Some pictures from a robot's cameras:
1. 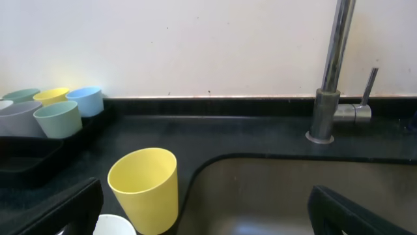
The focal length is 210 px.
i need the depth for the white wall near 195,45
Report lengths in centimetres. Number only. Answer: 44.5
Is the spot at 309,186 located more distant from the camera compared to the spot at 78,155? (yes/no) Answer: no
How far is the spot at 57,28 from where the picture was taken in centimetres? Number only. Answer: 47.8
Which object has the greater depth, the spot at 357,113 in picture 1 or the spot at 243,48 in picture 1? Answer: spot at 243,48 in picture 1
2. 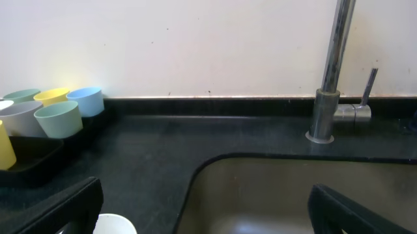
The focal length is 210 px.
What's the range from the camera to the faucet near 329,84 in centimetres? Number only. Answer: 34.7
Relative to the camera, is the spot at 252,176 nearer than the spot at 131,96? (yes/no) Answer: yes
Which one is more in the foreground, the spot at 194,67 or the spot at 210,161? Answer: spot at 210,161
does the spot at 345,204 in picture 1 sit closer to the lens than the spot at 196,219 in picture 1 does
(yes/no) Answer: yes
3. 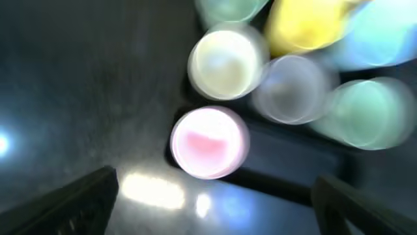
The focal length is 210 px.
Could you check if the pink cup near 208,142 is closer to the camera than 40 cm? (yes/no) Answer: yes
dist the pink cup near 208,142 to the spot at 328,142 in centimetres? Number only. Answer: 20.7
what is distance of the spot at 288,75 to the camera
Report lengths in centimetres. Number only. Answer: 25.0
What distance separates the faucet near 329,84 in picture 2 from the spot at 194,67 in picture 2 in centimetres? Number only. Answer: 26.4
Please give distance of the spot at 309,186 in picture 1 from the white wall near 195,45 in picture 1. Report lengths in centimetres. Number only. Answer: 33.9
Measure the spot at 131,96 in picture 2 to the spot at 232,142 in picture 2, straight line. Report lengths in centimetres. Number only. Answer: 28.3
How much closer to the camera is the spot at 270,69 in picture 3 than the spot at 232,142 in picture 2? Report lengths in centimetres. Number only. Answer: 15.9
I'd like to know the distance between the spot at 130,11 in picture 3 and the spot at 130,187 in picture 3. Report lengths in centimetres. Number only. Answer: 27.3
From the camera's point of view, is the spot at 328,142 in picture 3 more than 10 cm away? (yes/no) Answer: yes
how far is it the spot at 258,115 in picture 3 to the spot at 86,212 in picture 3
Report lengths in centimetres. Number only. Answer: 28.2
